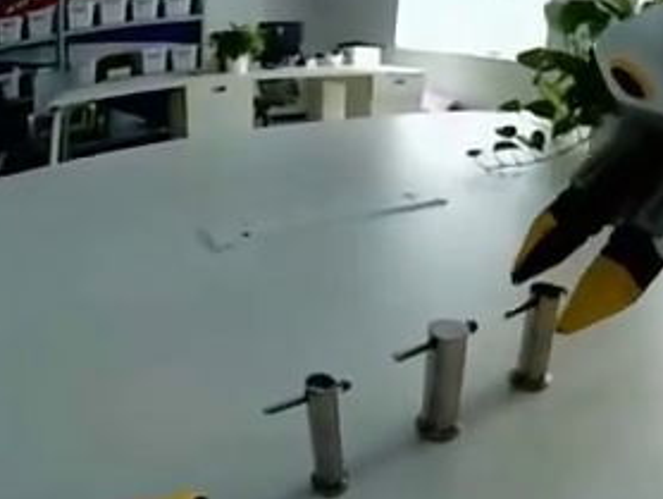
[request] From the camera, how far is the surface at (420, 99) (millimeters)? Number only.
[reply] 3416
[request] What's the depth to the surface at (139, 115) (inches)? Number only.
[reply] 168.1
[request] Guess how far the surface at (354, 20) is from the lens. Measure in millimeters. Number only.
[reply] 4838
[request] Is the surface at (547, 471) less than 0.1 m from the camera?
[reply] no
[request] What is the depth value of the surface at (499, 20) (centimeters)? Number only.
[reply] 325.8
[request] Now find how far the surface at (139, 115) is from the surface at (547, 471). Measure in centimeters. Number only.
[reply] 465.6
